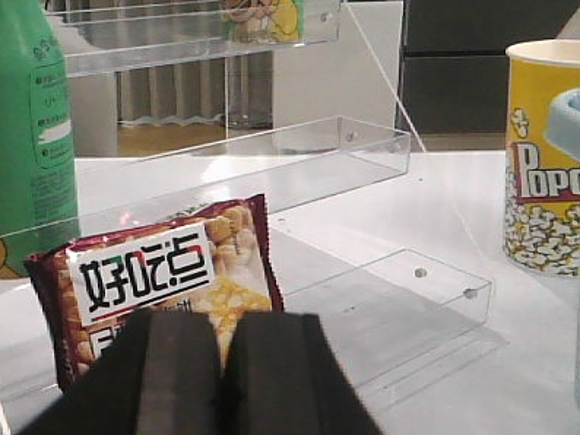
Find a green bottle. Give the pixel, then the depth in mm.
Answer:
(8,101), 339 mm

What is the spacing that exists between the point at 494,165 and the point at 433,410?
0.52m

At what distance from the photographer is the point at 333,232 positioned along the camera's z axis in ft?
2.30

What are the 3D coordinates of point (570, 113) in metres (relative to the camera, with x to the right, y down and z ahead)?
(0.132, -0.050, 0.354)

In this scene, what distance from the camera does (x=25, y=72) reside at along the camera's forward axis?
33.9 cm

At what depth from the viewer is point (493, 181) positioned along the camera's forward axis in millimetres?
843

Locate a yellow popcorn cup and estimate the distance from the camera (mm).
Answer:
(569, 151), 348 mm

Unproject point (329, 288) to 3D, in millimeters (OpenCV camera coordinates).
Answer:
(32, 58, 590)

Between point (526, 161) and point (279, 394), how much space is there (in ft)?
1.78

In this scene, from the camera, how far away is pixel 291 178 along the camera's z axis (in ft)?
1.61

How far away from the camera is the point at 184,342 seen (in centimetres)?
10.5

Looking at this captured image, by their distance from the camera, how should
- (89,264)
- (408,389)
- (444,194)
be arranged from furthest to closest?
1. (444,194)
2. (408,389)
3. (89,264)

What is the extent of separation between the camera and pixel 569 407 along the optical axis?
0.45 m

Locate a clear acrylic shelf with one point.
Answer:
(197,28)

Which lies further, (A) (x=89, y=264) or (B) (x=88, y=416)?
(A) (x=89, y=264)

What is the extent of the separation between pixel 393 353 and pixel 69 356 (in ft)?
0.78

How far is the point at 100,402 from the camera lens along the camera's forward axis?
3.41 inches

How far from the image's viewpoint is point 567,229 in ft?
1.96

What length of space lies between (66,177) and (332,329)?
238 millimetres

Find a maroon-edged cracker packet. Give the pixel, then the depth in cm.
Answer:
(159, 283), 36.8 cm

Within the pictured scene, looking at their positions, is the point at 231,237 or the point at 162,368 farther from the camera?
the point at 231,237
